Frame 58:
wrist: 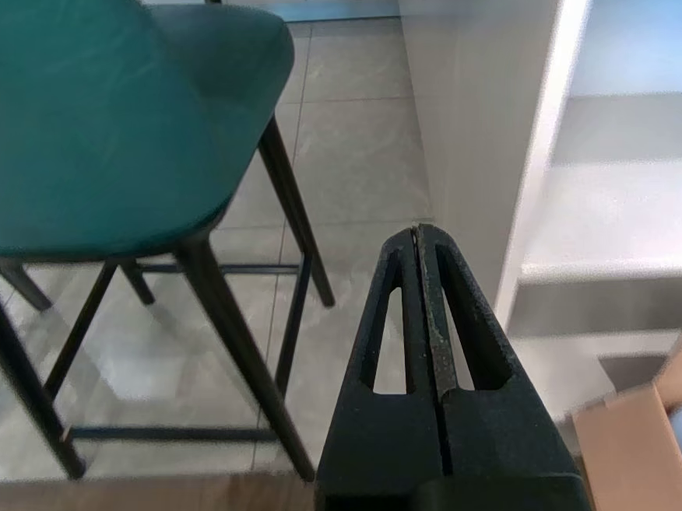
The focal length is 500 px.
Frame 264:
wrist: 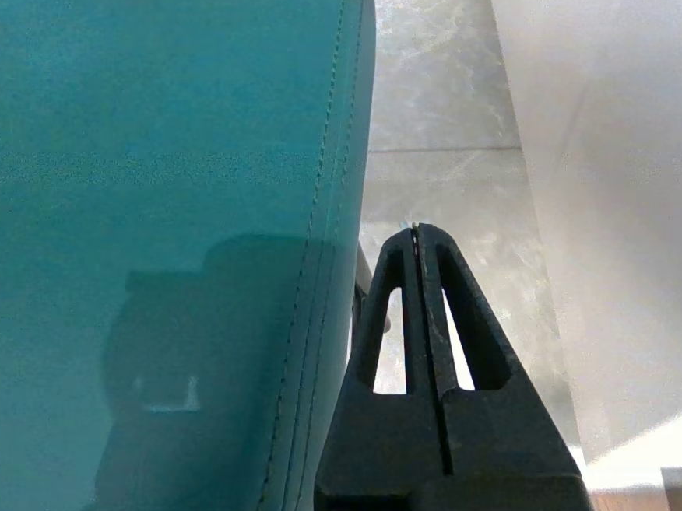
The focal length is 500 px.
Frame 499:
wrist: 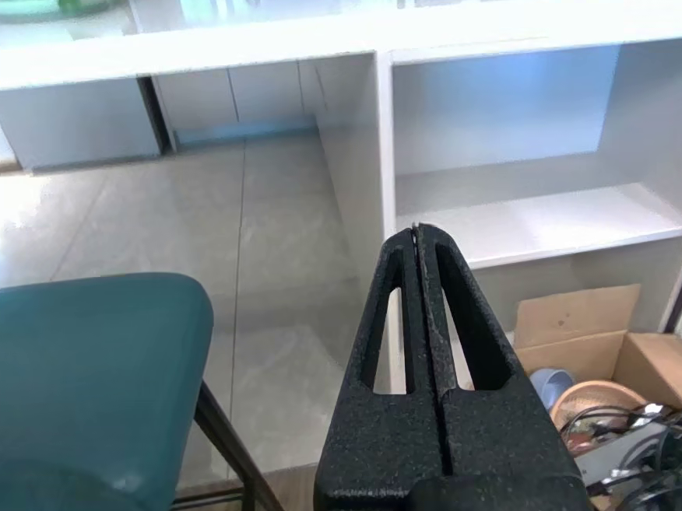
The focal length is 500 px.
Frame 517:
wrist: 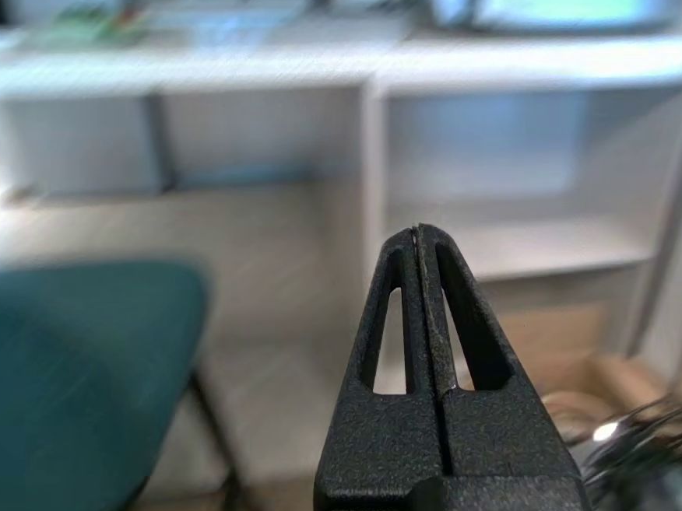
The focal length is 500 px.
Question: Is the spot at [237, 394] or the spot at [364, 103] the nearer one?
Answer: spot at [364, 103]

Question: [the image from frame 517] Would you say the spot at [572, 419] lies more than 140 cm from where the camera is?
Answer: no

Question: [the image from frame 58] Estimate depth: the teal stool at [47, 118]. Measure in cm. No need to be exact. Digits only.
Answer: 33

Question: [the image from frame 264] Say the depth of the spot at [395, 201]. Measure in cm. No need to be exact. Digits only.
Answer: 93

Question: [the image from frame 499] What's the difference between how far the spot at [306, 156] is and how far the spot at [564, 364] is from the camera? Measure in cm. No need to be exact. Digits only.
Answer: 128

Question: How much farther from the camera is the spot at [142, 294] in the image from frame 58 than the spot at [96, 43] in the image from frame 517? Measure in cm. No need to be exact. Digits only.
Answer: 32

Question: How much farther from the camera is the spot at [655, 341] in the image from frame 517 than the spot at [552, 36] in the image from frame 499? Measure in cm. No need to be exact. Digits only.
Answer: 39

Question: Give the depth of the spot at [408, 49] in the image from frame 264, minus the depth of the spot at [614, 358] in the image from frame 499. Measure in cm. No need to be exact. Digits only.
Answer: 16

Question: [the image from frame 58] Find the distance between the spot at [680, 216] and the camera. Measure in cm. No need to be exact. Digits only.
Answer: 53

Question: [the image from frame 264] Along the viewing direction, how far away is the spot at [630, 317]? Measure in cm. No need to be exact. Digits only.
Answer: 50

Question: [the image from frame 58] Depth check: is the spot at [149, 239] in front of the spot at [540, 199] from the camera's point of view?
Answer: yes

